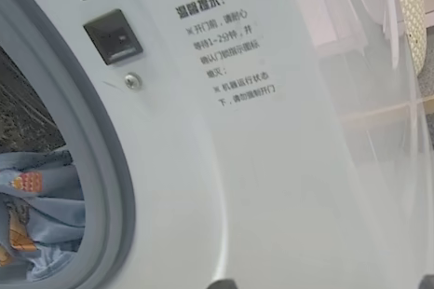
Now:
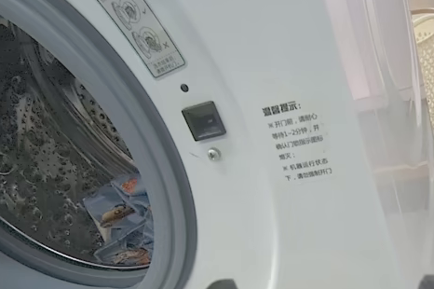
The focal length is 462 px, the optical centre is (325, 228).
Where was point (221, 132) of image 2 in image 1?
[136, 51]
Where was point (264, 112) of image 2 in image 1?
[179, 13]
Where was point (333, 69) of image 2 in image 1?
out of view
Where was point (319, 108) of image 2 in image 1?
[248, 5]
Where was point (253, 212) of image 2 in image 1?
[192, 153]
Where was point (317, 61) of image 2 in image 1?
out of view
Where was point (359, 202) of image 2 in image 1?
[314, 129]
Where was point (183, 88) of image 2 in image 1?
out of view
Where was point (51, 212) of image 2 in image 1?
out of view
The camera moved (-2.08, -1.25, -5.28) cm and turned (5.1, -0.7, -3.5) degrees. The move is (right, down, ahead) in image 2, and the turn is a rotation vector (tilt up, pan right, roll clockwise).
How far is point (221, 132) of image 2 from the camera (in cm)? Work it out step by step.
Match in image 1: (136, 51)
Lens distortion: small
With the camera's turn undone = (136, 51) rotated by (-5.1, 0.7, 3.5) degrees = (158, 87)
Parallax in x = 158 - 221 = -63 px
Pixels from centre = 158 - 325 = -167 px
Depth = (focal length * move right - pixels from centre * move ahead) / parallax = (462 * (-2.08) - (-167) * (-5.28)) / (-63) = (-960.96 - 881.76) / (-63) = -1842.72 / (-63) = 29.2 cm
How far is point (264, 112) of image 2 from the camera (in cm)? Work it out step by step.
Match in image 1: (179, 13)
Lens distortion: small
With the camera's turn undone = (179, 13) rotated by (-5.1, 0.7, 3.5) degrees = (202, 54)
Parallax in x = 202 - 264 = -62 px
Pixels from centre = 202 - 325 = -123 px
Depth = (focal length * move right - pixels from centre * move ahead) / parallax = (462 * (-2.08) - (-123) * (-5.28)) / (-62) = (-960.96 - 649.44) / (-62) = -1610.4 / (-62) = 26.0 cm
